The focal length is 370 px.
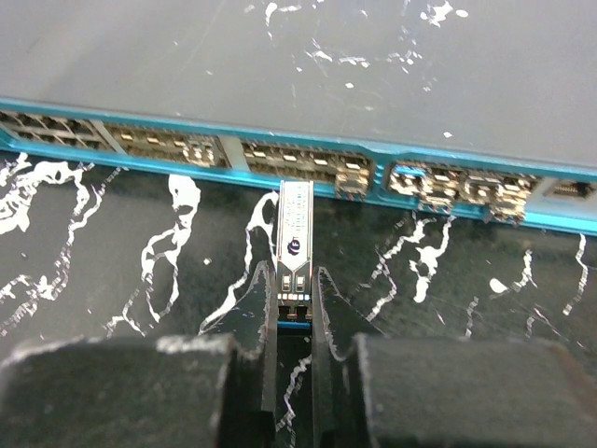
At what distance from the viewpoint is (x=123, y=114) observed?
0.160m

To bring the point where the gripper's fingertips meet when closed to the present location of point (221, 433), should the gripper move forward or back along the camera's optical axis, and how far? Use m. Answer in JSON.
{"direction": "back", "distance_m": 0.107}

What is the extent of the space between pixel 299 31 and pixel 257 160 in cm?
6.4

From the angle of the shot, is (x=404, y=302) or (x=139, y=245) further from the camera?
(x=139, y=245)

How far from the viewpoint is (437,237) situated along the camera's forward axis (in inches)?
6.66

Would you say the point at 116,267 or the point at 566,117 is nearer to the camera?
the point at 566,117

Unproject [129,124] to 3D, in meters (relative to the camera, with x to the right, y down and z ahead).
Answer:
(-0.078, -0.047, 0.163)

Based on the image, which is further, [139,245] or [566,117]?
[139,245]

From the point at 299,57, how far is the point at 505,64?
88 millimetres

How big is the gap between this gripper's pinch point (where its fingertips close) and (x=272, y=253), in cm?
2.7

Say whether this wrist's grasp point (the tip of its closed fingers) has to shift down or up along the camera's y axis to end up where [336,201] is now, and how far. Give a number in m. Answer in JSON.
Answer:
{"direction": "up", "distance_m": 0.033}

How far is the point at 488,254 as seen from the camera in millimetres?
164

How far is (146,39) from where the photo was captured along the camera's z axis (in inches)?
6.98

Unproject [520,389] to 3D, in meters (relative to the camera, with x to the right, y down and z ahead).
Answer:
(0.019, 0.014, 0.032)

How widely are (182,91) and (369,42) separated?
0.286 feet

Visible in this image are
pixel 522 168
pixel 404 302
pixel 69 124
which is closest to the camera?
pixel 522 168

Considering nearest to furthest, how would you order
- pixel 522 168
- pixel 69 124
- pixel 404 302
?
pixel 522 168
pixel 404 302
pixel 69 124

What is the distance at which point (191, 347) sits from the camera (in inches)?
1.34

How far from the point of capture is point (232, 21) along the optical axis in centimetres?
17.8

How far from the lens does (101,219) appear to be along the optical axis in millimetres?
188

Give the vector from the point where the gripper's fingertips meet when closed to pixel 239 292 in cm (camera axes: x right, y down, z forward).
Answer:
(-2.7, 1.0, 1.7)

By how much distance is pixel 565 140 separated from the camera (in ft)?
0.445

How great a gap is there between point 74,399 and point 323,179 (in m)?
0.152

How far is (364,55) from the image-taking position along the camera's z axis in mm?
161

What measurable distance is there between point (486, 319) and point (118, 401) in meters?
0.155

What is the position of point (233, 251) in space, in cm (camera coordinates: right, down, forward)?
(-3.3, 1.1, 17.4)

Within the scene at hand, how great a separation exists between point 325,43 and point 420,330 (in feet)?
0.441
